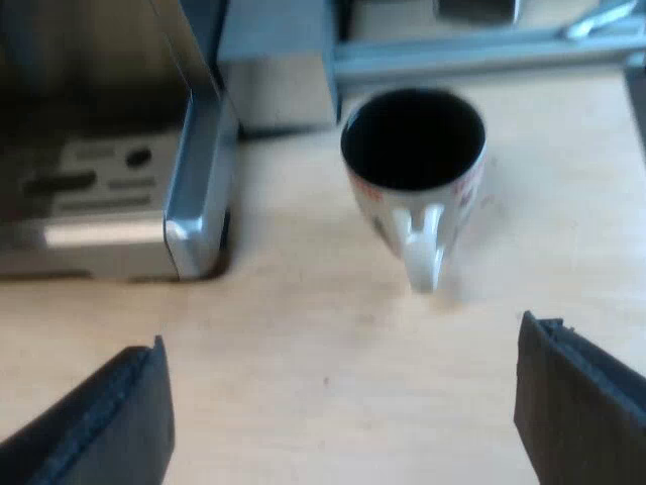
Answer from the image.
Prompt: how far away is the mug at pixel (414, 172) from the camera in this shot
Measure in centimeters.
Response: 41.1

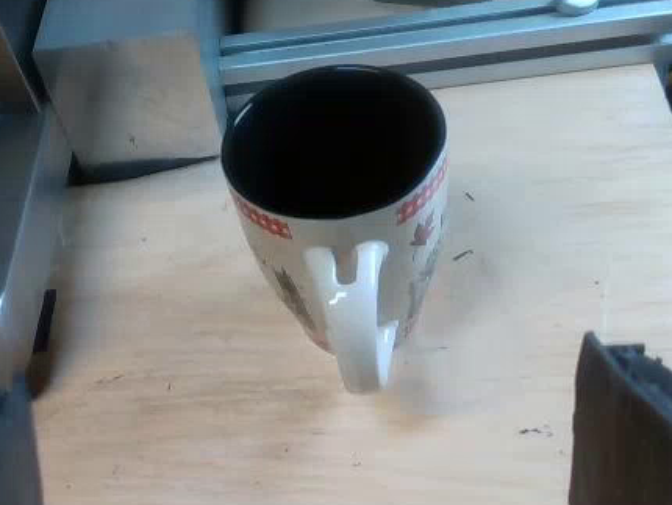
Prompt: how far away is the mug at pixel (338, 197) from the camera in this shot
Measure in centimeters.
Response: 40.3

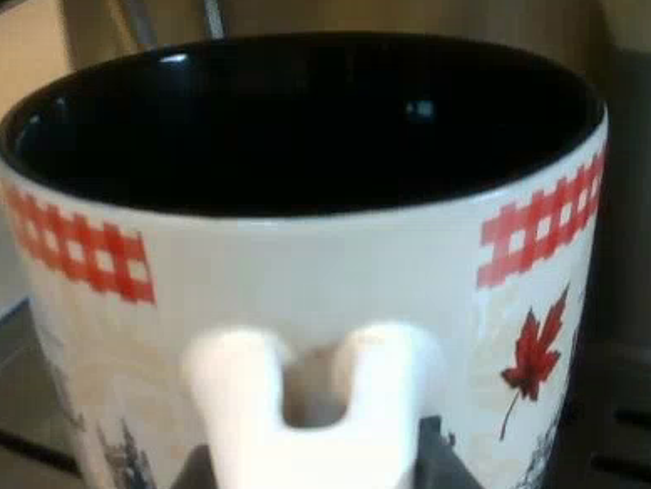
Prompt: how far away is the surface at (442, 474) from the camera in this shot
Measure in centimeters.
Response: 9.6

